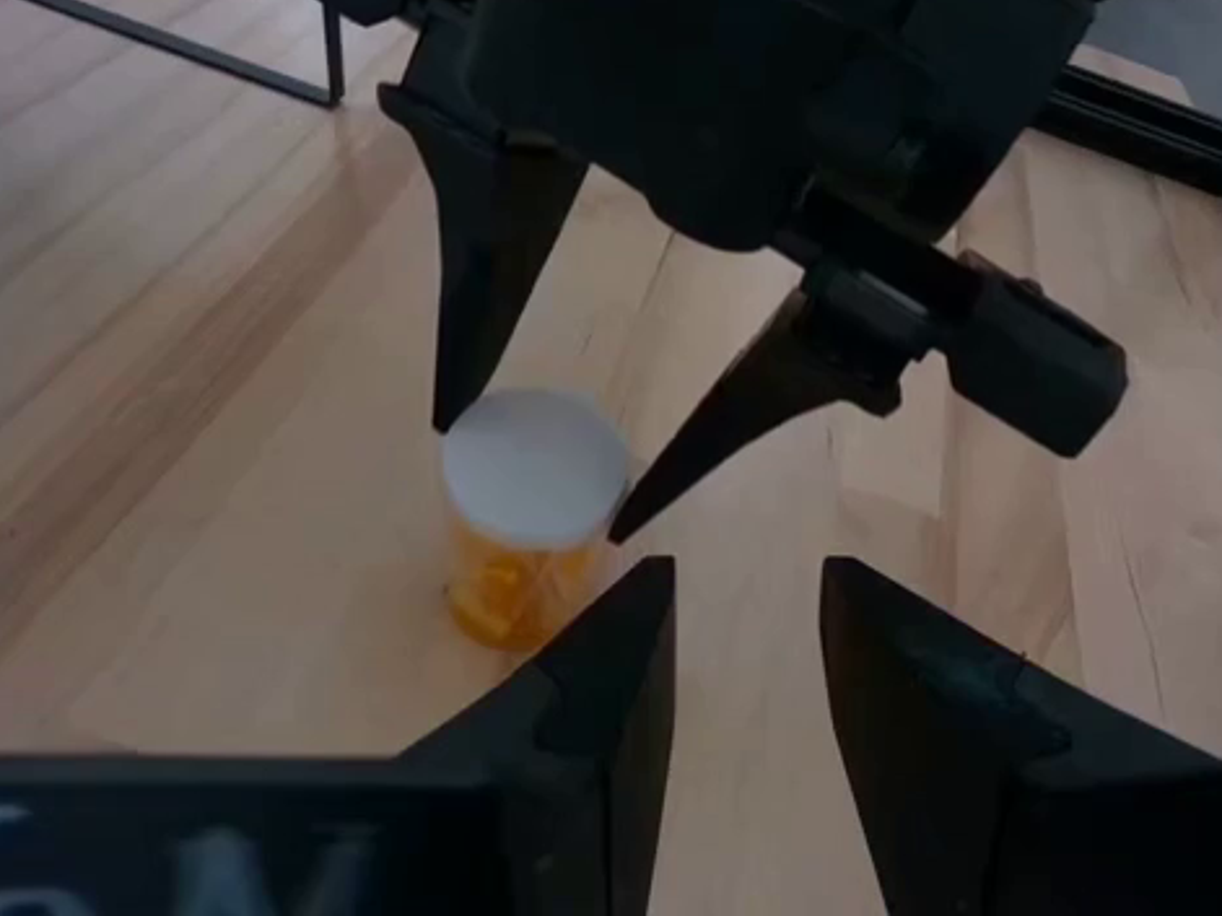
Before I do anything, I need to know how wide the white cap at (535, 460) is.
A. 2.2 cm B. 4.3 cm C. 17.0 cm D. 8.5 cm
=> B.
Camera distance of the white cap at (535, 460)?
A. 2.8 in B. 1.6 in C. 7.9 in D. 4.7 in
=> C.
